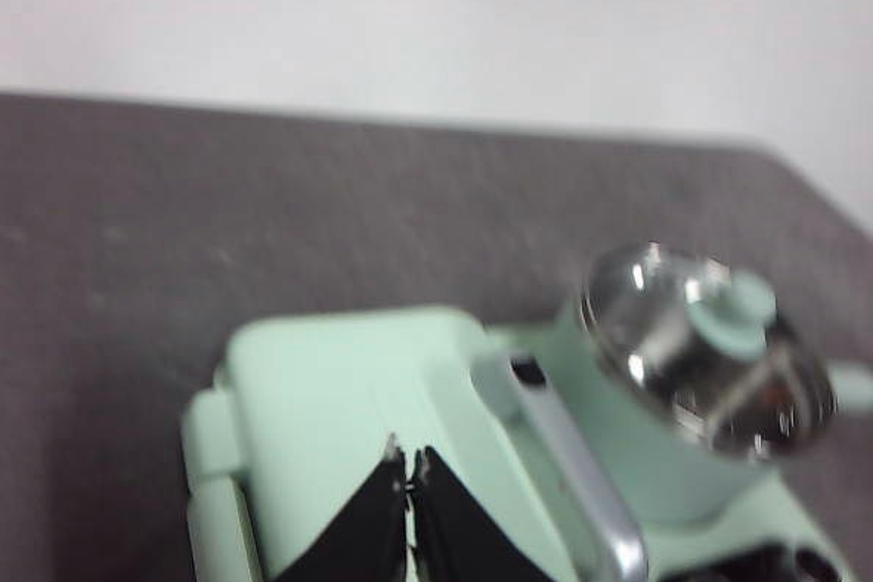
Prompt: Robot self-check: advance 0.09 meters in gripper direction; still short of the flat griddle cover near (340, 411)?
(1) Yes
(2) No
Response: 1

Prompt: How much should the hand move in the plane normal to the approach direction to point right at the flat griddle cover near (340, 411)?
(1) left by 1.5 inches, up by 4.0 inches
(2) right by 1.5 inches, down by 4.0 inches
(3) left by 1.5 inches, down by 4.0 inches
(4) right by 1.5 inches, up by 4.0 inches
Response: 3

